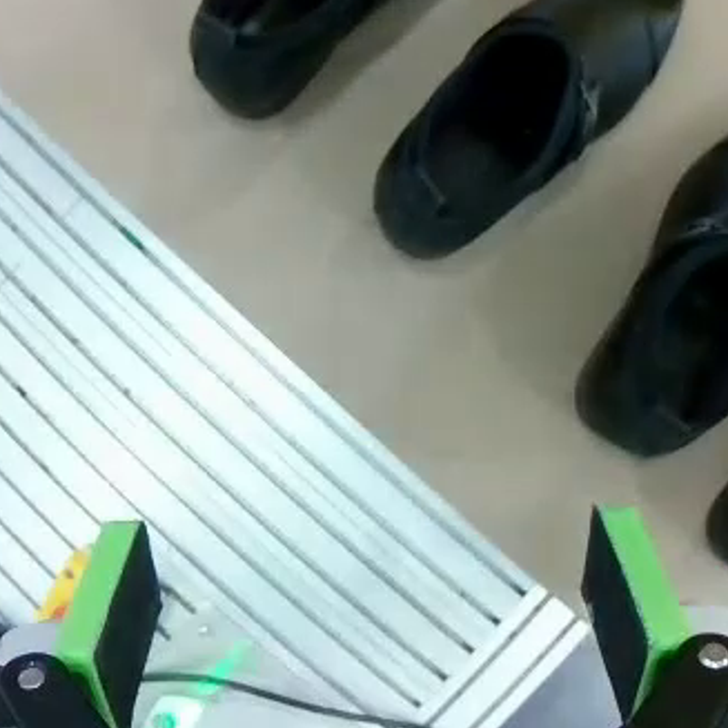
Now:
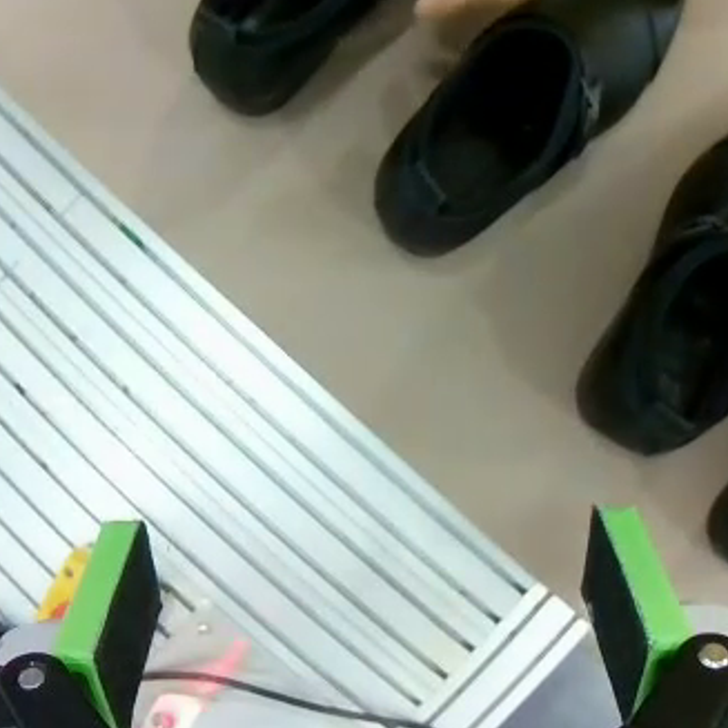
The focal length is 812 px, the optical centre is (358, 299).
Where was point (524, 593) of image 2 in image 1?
[523, 595]
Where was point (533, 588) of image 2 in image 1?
[532, 590]
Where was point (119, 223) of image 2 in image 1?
[119, 226]
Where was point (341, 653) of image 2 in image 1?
[341, 654]
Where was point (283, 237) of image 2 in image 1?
[284, 241]
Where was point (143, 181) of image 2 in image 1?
[144, 185]
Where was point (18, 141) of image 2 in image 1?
[19, 144]
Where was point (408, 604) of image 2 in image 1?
[408, 606]
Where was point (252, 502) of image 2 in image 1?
[253, 504]
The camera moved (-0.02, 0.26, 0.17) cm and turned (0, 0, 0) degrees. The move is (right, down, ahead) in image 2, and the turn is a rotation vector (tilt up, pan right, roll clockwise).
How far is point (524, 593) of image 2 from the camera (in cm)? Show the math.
Same point in image 1: (523, 595)
Lens distortion: too large to triangulate
Depth by eye ≈ 59.2 cm
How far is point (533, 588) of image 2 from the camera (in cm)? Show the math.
Same point in image 1: (532, 590)
Lens distortion: too large to triangulate
Depth by eye ≈ 59.3 cm
